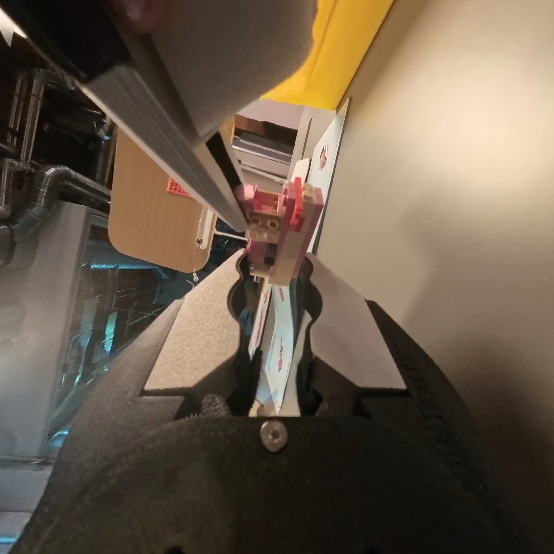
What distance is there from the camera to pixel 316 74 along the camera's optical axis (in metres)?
0.275

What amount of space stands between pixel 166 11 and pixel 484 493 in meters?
0.123

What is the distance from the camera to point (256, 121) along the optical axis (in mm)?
2717

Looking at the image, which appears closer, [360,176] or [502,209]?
[502,209]

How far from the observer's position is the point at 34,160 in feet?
8.301

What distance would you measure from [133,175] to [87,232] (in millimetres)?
2779

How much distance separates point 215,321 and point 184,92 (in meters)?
0.070

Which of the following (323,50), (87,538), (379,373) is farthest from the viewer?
(323,50)

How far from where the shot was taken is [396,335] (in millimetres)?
79

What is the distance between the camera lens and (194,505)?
0.041 meters

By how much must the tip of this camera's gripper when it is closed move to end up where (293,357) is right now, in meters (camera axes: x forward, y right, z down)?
(0.121, 0.019, 0.109)

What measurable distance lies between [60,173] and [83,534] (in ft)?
10.849

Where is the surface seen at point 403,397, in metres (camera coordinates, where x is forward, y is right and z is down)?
(0.062, 0.034, 0.032)

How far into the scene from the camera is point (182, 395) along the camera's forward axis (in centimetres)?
6.2

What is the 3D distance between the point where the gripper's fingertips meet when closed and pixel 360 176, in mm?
114

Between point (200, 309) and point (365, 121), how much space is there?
0.232 m

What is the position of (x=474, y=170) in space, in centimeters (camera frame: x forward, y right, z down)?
(9.8, 8.4, -4.5)

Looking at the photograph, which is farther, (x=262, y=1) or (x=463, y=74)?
(x=463, y=74)

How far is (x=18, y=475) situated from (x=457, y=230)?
4114 millimetres

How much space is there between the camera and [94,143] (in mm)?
3038

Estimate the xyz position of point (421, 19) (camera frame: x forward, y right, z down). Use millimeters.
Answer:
(162, 101, -179)

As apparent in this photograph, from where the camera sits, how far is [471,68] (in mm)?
111

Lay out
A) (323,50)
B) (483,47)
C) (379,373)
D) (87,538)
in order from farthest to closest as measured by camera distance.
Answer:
(323,50) → (483,47) → (379,373) → (87,538)

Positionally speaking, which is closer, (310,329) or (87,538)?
(87,538)

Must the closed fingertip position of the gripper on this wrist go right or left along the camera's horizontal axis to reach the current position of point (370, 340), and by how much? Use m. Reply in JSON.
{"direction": "right", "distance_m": 0.031}

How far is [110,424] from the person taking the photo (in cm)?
5.5

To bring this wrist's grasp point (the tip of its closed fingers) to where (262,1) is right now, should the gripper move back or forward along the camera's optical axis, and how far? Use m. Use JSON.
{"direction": "back", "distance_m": 0.100}
